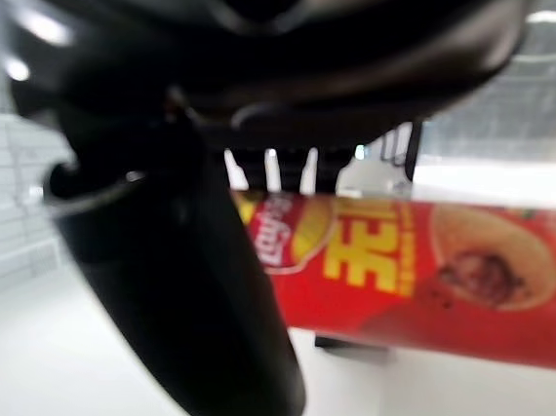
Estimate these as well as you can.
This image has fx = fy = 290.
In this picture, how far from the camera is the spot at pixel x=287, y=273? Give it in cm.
11.3
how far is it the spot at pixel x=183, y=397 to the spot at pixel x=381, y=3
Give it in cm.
8.5
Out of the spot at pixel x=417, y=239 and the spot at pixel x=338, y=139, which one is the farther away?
spot at pixel x=417, y=239
